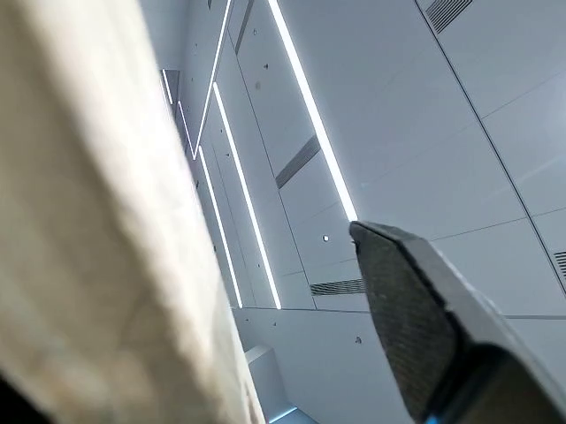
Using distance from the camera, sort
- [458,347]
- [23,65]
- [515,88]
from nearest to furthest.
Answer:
1. [23,65]
2. [458,347]
3. [515,88]

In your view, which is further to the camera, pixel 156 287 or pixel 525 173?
pixel 525 173

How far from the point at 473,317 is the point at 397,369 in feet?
0.098

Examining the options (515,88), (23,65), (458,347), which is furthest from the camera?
(515,88)

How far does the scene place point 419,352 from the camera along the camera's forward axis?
6.9 centimetres

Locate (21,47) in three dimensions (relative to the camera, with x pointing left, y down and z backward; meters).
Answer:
(0.037, -0.025, -0.037)

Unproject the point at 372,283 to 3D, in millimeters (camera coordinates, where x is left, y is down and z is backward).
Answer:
(-31, 21, -87)

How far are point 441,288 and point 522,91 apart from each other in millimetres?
1414

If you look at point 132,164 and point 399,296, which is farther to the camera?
point 399,296

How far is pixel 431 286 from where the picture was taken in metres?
0.064

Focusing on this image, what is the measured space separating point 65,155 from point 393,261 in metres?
0.077

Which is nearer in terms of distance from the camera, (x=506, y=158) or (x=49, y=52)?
(x=49, y=52)

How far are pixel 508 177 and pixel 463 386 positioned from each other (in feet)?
4.664

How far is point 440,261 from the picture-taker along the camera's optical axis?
70 mm

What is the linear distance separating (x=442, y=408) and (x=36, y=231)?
0.093 meters

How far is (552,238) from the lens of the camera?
1.021 m

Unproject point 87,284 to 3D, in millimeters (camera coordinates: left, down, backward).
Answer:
(34, 12, -48)

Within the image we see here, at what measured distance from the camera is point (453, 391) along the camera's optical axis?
6.2 centimetres

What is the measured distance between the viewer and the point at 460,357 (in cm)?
5.8

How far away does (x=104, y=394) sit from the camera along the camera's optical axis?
2.13 inches

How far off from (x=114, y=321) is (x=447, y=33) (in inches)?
64.95

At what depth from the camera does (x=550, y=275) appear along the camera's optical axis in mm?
1043

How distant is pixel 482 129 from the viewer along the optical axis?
1.171 meters
